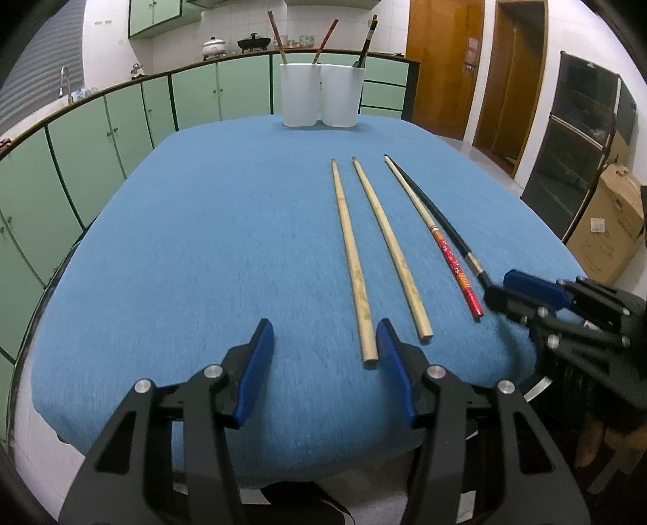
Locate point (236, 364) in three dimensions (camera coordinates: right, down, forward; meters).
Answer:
(-0.032, 0.036, 0.081)

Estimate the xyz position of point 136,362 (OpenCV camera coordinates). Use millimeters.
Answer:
(-107, 55, 103)

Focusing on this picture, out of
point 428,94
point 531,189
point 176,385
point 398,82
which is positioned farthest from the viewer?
point 428,94

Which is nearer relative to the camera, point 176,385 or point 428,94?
point 176,385

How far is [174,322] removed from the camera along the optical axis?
124 millimetres

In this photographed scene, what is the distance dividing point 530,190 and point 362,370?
69.51 inches

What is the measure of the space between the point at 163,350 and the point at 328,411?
0.311ft

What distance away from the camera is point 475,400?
0.202ft

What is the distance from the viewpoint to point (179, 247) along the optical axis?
168 mm

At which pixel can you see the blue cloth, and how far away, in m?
[201, 250], 0.166 m

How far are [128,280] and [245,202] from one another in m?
0.122

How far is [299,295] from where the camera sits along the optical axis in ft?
0.468

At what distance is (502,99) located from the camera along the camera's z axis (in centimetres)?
178.2

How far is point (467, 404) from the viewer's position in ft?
0.197

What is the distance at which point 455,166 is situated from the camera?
31.5 cm

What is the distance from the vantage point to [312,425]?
94 mm

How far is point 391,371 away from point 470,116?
125.92 inches

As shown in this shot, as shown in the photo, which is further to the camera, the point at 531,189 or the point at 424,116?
the point at 424,116
